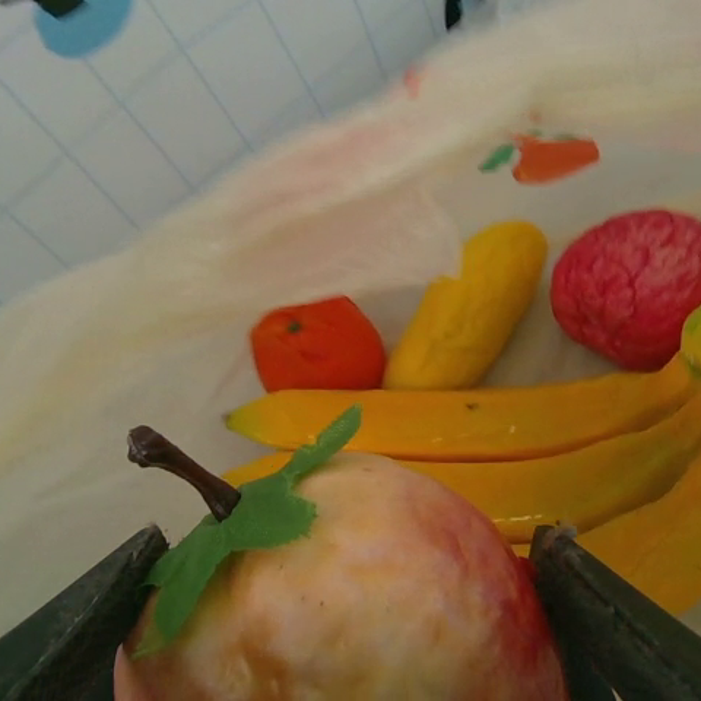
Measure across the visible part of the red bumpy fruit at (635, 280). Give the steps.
Real size: about 6.8 cm
Opposite edges: (585, 345), (687, 215)
Apparent size = sqrt((687 - 585)^2 + (345 - 215)^2) = 165 px
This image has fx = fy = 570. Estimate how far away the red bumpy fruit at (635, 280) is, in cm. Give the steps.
Depth = focal length * real size / apparent size = 570 * 6.8 / 165 = 23.5 cm
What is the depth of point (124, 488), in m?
0.383
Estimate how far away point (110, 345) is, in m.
0.459
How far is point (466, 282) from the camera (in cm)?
29.3
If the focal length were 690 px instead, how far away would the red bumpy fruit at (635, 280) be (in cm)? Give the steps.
Depth = focal length * real size / apparent size = 690 * 6.8 / 165 = 28.4 cm
